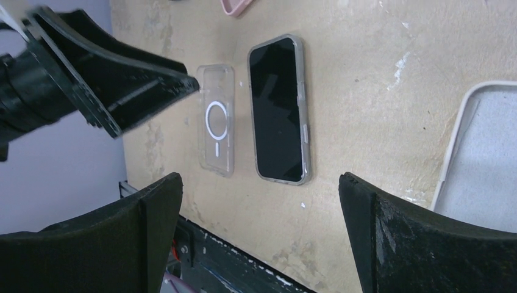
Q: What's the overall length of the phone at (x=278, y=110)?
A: About 6.0 in.
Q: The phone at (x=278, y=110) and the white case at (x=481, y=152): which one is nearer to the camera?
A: The white case.
